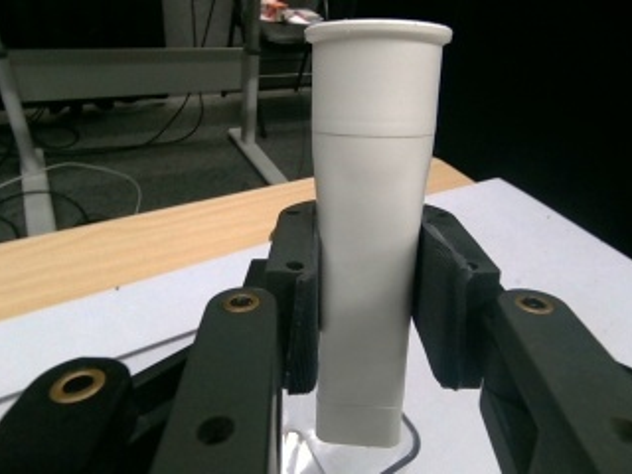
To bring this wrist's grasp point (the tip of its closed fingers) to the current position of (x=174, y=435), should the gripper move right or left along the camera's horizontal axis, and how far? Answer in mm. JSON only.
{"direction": "left", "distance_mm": 31}

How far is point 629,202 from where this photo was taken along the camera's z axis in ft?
1.929

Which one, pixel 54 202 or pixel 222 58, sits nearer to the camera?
pixel 54 202

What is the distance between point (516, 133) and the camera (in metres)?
0.750

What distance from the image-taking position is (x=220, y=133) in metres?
1.864

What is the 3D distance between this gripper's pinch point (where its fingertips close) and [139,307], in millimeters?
204

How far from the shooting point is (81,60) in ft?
4.427

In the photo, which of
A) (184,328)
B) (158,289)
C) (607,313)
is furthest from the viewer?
(607,313)

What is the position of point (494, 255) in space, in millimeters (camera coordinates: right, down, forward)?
(150, 16, 353)

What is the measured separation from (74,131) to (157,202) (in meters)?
0.590

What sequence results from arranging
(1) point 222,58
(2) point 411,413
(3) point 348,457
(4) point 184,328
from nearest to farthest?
(3) point 348,457
(2) point 411,413
(4) point 184,328
(1) point 222,58

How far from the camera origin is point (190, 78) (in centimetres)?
154.1

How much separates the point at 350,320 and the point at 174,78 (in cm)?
160.9

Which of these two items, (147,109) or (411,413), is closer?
(411,413)

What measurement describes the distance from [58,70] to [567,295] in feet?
4.971

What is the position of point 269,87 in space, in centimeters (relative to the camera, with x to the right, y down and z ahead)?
(-25.2, -81.6, 235.6)

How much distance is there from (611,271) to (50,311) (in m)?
0.427

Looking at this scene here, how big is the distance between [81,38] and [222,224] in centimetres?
151.4

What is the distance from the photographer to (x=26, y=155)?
1362 millimetres

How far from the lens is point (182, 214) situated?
382 millimetres

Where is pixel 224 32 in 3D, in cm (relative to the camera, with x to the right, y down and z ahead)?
(-38.5, -86.0, 181.4)

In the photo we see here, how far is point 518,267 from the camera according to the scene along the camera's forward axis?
346mm

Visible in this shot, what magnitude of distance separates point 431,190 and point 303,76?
2080mm

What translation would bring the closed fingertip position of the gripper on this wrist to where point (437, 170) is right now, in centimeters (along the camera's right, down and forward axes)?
(13.2, -8.2, 40.1)

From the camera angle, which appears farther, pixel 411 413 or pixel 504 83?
pixel 504 83

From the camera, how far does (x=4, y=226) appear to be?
122.5cm

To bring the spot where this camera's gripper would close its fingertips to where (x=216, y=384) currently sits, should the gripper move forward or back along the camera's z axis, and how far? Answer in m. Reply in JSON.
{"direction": "back", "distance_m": 0.055}
